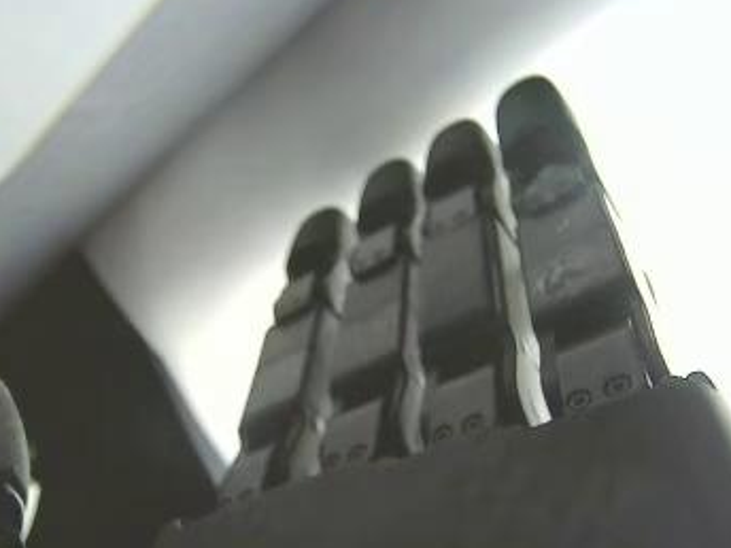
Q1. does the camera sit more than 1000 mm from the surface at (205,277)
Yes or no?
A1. no

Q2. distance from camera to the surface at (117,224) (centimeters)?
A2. 52.9

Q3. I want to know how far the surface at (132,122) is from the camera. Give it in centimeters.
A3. 38.6

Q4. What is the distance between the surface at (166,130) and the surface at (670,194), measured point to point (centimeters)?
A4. 29.6

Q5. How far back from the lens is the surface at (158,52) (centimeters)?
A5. 32.9

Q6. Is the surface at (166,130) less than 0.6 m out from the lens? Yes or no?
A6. yes

